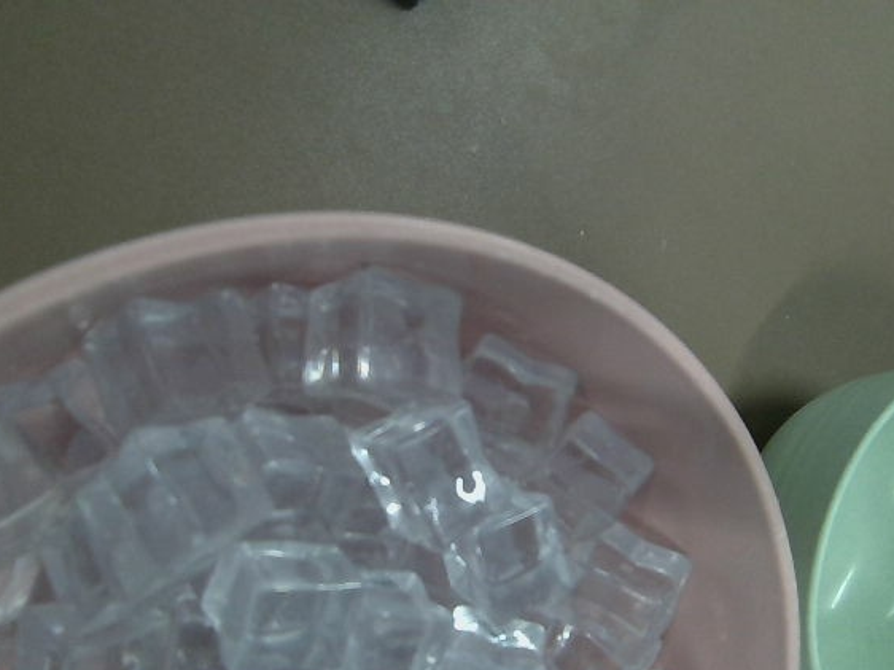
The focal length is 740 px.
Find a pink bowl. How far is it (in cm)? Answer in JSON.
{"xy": [708, 505], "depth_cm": 16.2}
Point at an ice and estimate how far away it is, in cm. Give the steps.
Pixel: (517, 393)
Edge pixels: (487, 452), (531, 359)
Size in pixels = √((531 - 487)² + (452 - 359)²) = 103 px
Real size ≈ 2.4 cm
Distance from the camera = focal length · real size / size in pixels = 740 · 2.4 / 103 = 17.2 cm
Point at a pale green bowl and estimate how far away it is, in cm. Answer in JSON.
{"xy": [850, 462], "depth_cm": 22.3}
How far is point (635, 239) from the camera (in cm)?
25.1
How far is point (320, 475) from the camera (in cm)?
15.0
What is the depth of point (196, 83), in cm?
18.5
